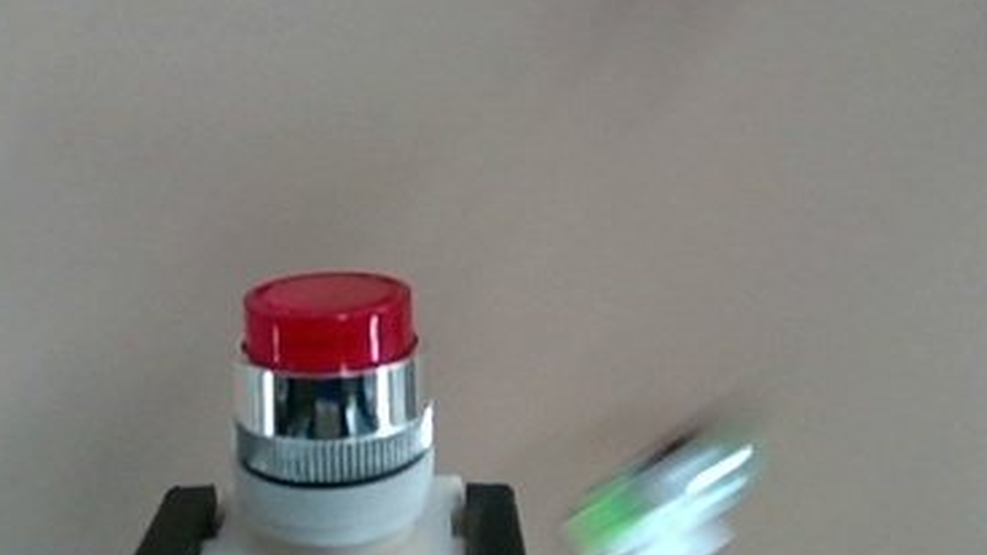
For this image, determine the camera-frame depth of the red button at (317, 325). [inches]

I'd say 5.7 in.

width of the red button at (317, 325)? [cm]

About 2.4 cm across.

